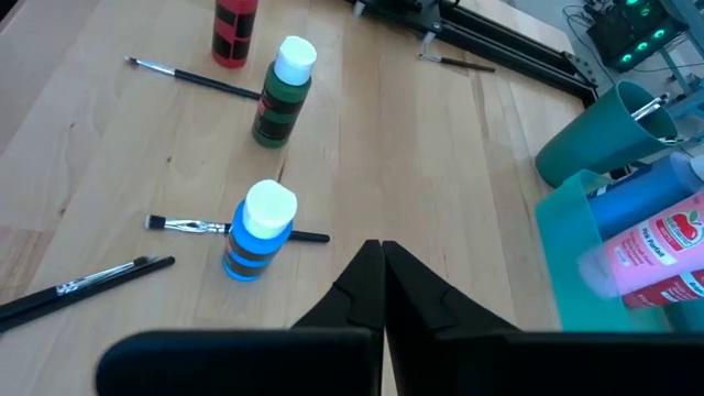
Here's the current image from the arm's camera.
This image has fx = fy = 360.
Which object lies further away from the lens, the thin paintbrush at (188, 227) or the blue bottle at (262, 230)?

The thin paintbrush

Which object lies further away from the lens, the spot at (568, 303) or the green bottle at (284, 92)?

The spot at (568, 303)

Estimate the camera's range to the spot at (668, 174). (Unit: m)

0.306 metres

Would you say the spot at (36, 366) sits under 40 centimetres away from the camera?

Yes

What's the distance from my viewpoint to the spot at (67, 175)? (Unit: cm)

24.6 centimetres

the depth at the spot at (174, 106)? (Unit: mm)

301 millimetres

